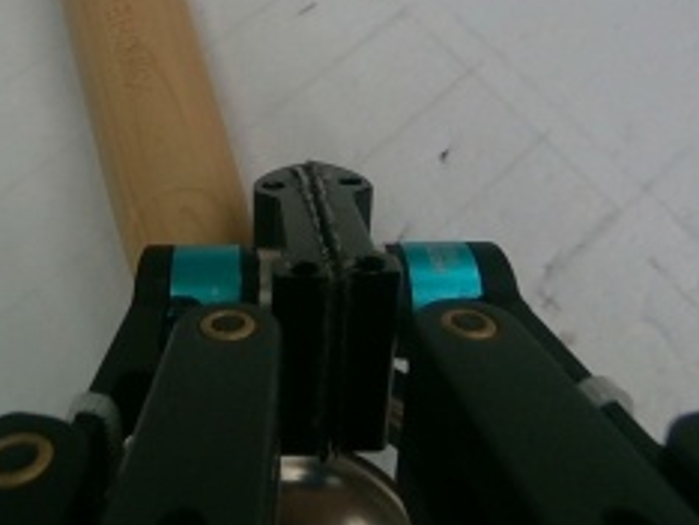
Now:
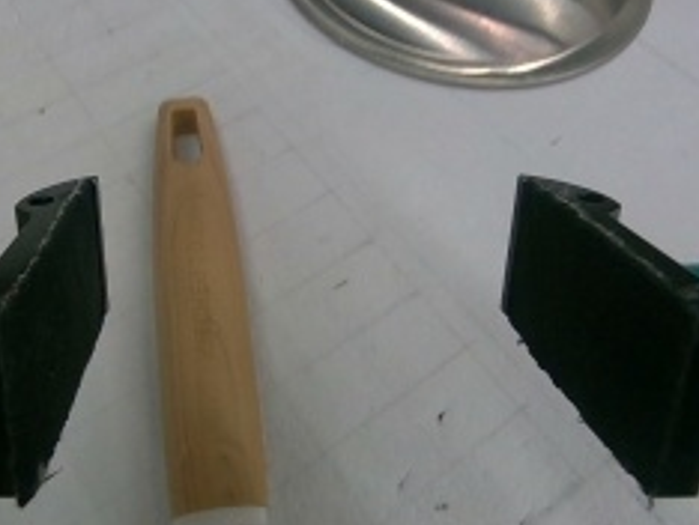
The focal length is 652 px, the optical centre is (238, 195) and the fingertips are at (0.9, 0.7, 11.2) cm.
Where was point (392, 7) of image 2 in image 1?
out of view
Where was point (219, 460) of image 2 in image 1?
[180, 214]
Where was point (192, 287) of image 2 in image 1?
[109, 10]
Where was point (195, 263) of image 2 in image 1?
out of view
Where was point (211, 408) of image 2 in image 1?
[158, 152]
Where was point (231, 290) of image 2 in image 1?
[164, 6]
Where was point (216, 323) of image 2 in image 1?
[148, 50]
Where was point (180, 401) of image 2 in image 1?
[118, 151]
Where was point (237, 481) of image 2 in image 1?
[206, 234]
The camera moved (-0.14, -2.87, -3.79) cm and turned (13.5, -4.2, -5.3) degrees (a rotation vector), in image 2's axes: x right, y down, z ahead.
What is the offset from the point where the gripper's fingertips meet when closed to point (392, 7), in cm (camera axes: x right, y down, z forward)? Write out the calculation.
In image 1: out of view, so can't triangulate
Depth ~ 22.8 cm
Right of the camera = (x - centre x) * depth / focal length = (392 - 238) * 22.8 / 652 = 5.4 cm
Down from the camera = (y - centre y) * depth / focal length = (7 - 195) * 22.8 / 652 = -6.6 cm
From the fingertips = (right, down, depth) - fingertips = (5.4, -6.6, 22.8) - (0.9, 0.7, 11.2) = (4.5, -7.3, 11.6) cm
Would closing now pinch that exact spot? no
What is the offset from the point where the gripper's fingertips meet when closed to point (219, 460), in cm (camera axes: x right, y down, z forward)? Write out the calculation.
In image 1: (180, 214)
Lens distortion: small
With the camera's turn undone = (180, 214) rotated by (-13.5, 4.2, 5.3) degrees = (218, 368)
Shift in y = 368 - 460 = -92 px
Pixels from centre = 368 - 195 = 173 px
Depth = (focal length * move down - pixels from centre * move ahead) / shift = (652 * (-2.87) - 173 * (-3.79)) / (-92) = (-1871.24 - (-655.67)) / (-92) = -1215.57 / (-92) = 13.2 cm
Right of the camera = (x - centre x) * depth / focal length = (219 - 238) * 13.2 / 652 = -0.4 cm
Down from the camera = (y - centre y) * depth / focal length = (460 - 195) * 13.2 / 652 = 5.4 cm
From the fingertips = (right, down, depth) - fingertips = (-0.4, 5.4, 13.2) - (0.9, 0.7, 11.2) = (-1.3, 4.7, 2.0) cm
Would closing now pinch that exact spot? no
